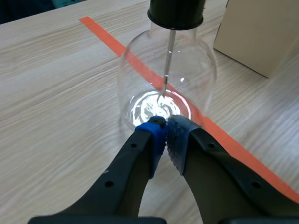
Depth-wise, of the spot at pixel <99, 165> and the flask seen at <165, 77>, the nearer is the flask seen at <165, 77>.
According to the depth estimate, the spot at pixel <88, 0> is 398mm from the camera.
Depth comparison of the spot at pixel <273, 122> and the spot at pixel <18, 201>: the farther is the spot at pixel <273, 122>.
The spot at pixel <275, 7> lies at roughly 221mm from the camera.
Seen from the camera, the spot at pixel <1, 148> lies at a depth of 198mm.
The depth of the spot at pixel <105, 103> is 236mm.
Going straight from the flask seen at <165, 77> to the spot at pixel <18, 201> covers 164mm.
